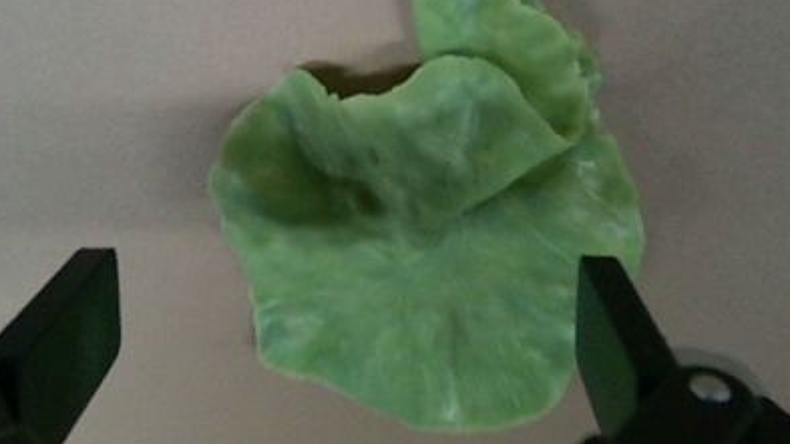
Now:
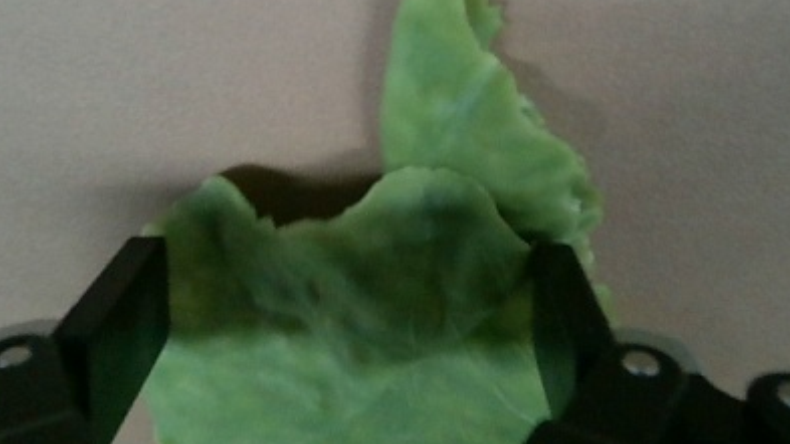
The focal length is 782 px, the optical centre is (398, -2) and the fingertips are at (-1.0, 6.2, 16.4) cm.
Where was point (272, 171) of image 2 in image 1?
[330, 63]
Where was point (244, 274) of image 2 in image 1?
[316, 143]
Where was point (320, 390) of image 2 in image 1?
[385, 241]
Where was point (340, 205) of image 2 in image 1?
[389, 84]
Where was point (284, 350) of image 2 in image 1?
[353, 208]
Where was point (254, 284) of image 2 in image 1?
[324, 156]
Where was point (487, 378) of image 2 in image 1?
[524, 220]
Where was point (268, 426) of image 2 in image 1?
[344, 276]
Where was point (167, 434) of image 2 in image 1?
[261, 289]
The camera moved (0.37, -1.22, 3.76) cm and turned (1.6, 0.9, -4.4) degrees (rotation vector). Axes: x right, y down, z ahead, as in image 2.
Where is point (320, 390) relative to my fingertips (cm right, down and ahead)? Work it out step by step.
In image 1: (385, 241)
Lens distortion: small
Without the rotation = (385, 241) rotated by (-1.6, -0.9, 4.4) degrees = (353, 263)
Disparity in y = 263 - 390 = -127 px
Pixels from centre = 263 - (-2) = 265 px
Depth = (focal length × move down - pixels from centre × move ahead) / disparity = (782 × (-1.22) - 265 × 3.76) / (-127) = (-954.04 - 996.4) / (-127) = -1950.44 / (-127) = 15.4 cm
Right of the camera = (x - centre x) × depth / focal length = (320 - 398) × 15.4 / 782 = -1.5 cm
Down from the camera = (y - centre y) × depth / focal length = (390 - (-2)) × 15.4 / 782 = 7.7 cm
Offset = (right, down, depth) - fingertips = (-1.5, 7.7, 15.4) - (-1.0, 6.2, 16.4) = (-0.5, 1.5, -1.0) cm
Between the fingers? maybe
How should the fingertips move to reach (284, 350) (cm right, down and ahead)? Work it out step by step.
In image 1: (353, 208)
Lens distortion: small
Without the rotation = (353, 208) rotated by (-1.6, -0.9, 4.4) degrees = (323, 227)
Disparity in y = 227 - 350 = -123 px
Pixels from centre = 227 - (-2) = 229 px
Depth = (focal length × move down - pixels from centre × move ahead) / disparity = (782 × (-1.22) - 229 × 3.76) / (-123) = (-954.04 - 861.04) / (-123) = -1815.08 / (-123) = 14.8 cm
Right of the camera = (x - centre x) × depth / focal length = (284 - 398) × 14.8 / 782 = -2.2 cm
Down from the camera = (y - centre y) × depth / focal length = (350 - (-2)) × 14.8 / 782 = 6.7 cm
Offset = (right, down, depth) - fingertips = (-2.2, 6.7, 14.8) - (-1.0, 6.2, 16.4) = (-1.2, 0.5, -1.6) cm
Between the fingers? yes
